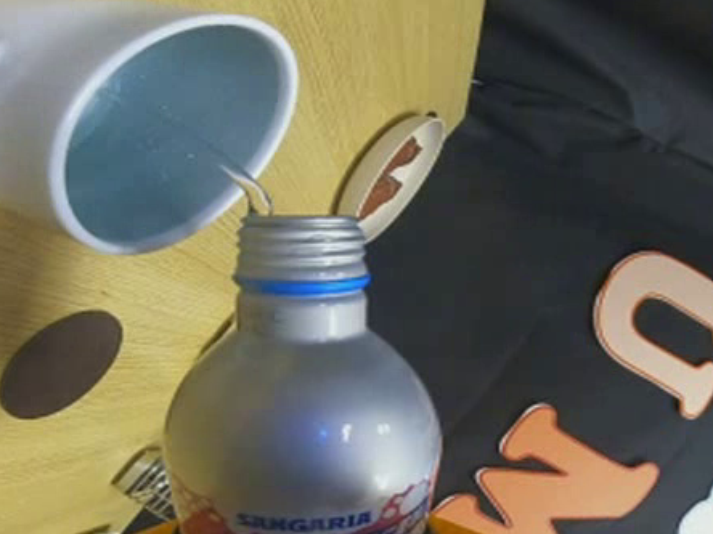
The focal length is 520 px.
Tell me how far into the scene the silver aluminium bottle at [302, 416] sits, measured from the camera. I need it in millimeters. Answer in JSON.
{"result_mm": 95}

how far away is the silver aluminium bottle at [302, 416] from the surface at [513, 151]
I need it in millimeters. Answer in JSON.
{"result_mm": 866}

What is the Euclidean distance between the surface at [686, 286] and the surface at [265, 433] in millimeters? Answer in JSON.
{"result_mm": 922}

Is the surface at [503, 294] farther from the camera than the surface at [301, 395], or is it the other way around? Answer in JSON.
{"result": "surface at [503, 294]"}

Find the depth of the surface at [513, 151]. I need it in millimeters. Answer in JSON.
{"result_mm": 865}

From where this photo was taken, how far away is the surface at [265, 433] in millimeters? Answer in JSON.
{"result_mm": 94}

